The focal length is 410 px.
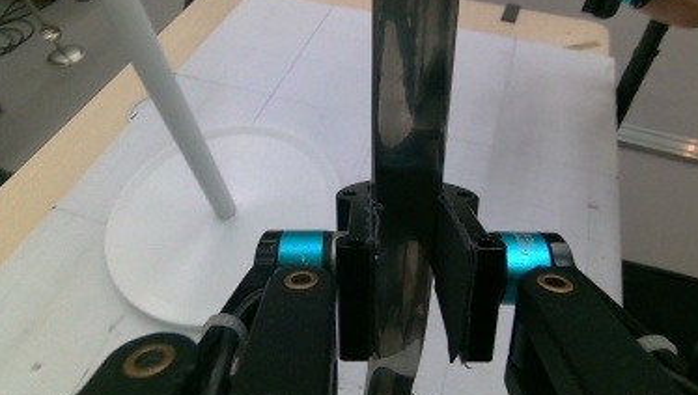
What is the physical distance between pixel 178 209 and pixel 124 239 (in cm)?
5.0

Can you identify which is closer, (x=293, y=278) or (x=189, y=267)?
(x=293, y=278)

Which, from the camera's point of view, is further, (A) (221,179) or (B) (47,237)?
(B) (47,237)

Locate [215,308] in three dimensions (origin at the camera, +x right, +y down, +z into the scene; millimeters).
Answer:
(-103, 86, 318)

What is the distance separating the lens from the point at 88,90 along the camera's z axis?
1445mm

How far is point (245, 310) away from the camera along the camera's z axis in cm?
7.2

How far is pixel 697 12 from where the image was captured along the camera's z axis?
33.5 cm

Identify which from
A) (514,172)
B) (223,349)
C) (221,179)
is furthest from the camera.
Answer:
(514,172)

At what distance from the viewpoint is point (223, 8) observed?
0.604 m

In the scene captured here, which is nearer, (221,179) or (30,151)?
(221,179)

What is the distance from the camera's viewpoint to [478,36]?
52.7 centimetres

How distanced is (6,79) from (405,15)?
190.9cm

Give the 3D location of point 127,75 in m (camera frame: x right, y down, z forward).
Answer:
(-0.278, -0.154, 0.518)

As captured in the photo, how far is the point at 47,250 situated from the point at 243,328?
0.390 meters

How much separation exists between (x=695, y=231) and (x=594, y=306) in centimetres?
152.7

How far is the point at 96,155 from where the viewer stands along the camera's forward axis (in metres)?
0.436

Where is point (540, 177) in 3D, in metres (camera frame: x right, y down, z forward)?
(0.189, -0.019, 0.391)

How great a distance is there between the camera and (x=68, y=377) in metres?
0.306

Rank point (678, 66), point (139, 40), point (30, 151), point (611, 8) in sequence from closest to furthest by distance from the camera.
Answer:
point (139, 40)
point (611, 8)
point (30, 151)
point (678, 66)

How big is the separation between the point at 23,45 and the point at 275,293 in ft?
6.741

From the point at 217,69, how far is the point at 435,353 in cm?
40.6

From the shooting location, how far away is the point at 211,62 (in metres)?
0.508

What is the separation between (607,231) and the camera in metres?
0.355
